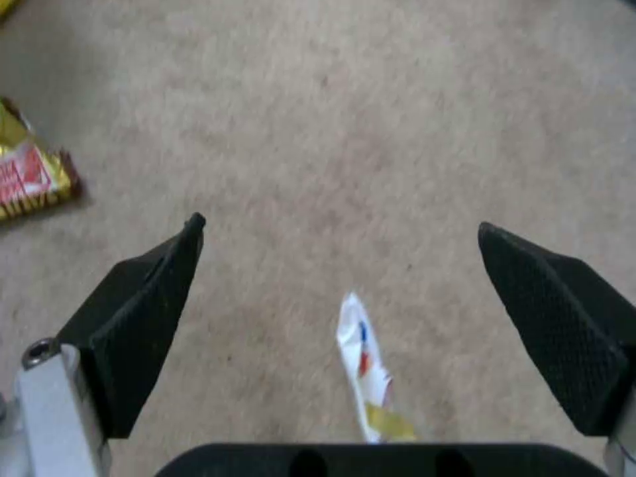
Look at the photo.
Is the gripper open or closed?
It is open.
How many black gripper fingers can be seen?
There are two black gripper fingers.
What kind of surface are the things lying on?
They are lying on a beige, carpet-like floor.
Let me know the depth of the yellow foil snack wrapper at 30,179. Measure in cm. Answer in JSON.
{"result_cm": 22.0}
